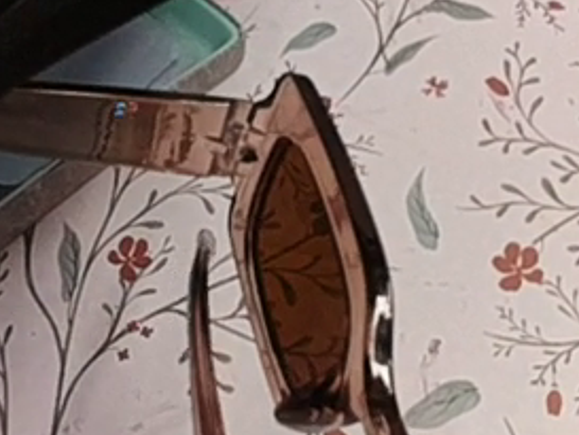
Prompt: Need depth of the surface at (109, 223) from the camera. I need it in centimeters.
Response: 25 centimeters

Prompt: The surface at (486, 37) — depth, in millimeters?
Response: 290 millimeters

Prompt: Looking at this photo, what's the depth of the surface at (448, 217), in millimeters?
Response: 248 millimeters

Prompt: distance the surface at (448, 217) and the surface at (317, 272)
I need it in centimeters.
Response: 14 centimeters

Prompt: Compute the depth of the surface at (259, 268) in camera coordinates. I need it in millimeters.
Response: 144 millimeters

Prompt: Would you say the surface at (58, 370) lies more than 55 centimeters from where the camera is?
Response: no

